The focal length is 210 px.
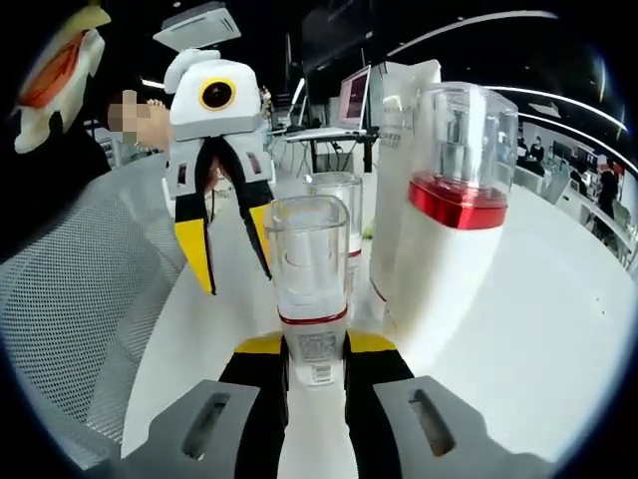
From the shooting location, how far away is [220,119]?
5.34 inches

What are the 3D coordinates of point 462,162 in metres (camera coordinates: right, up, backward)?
(0.051, 0.027, -0.057)

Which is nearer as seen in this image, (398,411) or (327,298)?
(398,411)

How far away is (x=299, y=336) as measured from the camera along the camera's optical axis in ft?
0.279

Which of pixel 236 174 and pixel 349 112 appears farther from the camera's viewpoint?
pixel 349 112

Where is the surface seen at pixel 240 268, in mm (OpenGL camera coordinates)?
(-92, -35, -245)

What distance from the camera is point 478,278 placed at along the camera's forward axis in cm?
7.0

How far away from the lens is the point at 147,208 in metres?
0.248

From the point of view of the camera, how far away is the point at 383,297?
0.483 ft

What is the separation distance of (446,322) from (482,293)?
0.149 meters

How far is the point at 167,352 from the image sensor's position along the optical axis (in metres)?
0.136

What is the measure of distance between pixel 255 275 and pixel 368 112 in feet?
2.168

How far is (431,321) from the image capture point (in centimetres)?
8.2

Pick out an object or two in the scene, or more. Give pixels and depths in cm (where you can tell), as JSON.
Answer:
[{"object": "white table", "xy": [518, 349]}, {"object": "small white bottle", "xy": [312, 289], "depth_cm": 7.6}, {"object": "taller white bottle", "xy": [449, 239], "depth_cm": 6.3}, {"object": "white tube", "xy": [399, 140], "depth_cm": 10.1}]

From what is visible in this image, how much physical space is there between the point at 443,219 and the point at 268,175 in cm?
13.2

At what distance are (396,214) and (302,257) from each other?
72 mm

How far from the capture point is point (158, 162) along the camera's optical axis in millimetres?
273

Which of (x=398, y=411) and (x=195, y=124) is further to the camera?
(x=195, y=124)
